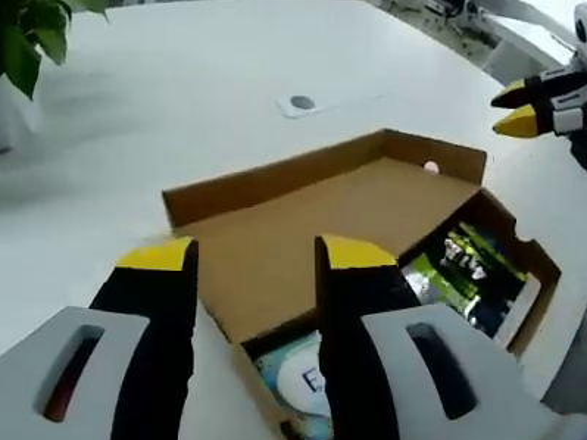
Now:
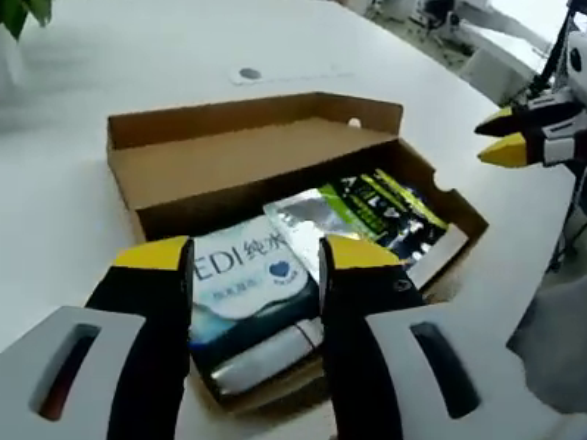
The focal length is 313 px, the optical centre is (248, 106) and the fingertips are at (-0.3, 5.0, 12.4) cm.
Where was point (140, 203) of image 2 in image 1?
[244, 333]
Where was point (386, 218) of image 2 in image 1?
[475, 281]
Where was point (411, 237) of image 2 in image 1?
[497, 296]
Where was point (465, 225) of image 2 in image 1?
[540, 274]
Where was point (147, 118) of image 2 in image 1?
[204, 188]
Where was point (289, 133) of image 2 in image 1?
[357, 183]
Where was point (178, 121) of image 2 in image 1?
[237, 186]
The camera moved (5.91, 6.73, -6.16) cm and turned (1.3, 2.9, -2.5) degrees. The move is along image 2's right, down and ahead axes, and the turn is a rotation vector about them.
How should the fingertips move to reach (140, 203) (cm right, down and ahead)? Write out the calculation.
Same point in image 1: (244, 333)
Lens distortion: too large to triangulate
Estimated depth ≈ 20.8 cm
Right of the camera ≈ -7.7 cm
Down from the camera ≈ 7.0 cm
From the fingertips = (right, down, depth) − fingertips = (-7.7, 7.0, 20.8) − (-0.3, 5.0, 12.4) = (-7.4, 2.0, 8.4) cm
Between the fingers? no
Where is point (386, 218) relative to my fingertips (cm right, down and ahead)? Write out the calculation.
Same point in image 1: (475, 281)
Lens distortion: too large to triangulate
Estimated depth ≈ 26.2 cm
Right of the camera ≈ 13.0 cm
Down from the camera ≈ 10.6 cm
From the fingertips = (right, down, depth) − fingertips = (13.0, 10.6, 26.2) − (-0.3, 5.0, 12.4) = (13.3, 5.6, 13.8) cm
Between the fingers? no
